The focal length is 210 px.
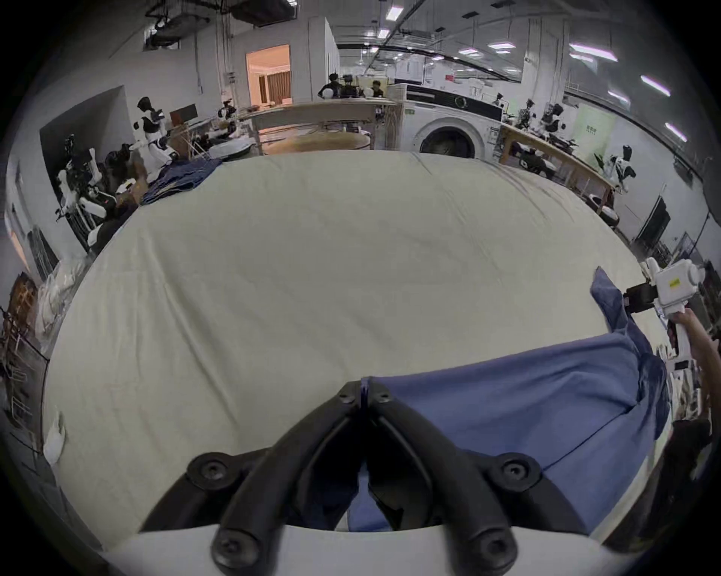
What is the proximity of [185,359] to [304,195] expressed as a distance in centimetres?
35.7

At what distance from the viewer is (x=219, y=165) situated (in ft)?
1.984

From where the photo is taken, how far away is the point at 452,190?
1.436ft

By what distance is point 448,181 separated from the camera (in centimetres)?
47.5

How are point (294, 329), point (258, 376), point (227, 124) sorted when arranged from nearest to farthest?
1. point (258, 376)
2. point (294, 329)
3. point (227, 124)

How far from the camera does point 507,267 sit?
278mm

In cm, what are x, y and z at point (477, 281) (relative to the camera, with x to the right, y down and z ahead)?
(15.5, -1.0, 25.9)

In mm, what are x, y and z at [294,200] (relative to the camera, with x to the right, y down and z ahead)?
(-129, -171, 381)

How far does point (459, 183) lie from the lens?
473 millimetres

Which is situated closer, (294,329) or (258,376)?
(258,376)

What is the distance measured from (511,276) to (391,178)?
1.142 ft

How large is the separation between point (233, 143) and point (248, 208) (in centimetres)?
334.6

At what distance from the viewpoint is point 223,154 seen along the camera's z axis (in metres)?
2.399

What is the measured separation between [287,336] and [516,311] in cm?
27.6

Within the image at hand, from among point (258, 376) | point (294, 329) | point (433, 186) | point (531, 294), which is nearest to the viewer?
point (258, 376)

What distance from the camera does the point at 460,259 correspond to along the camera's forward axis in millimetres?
285

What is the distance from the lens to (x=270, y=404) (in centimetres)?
16.0

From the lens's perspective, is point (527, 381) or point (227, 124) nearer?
point (527, 381)

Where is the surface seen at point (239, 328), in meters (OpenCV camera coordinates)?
(-0.132, 0.043, 0.205)

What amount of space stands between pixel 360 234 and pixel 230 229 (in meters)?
0.229

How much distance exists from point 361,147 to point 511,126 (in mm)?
949

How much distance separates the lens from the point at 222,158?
246.6 cm

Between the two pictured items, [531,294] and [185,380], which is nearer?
[185,380]
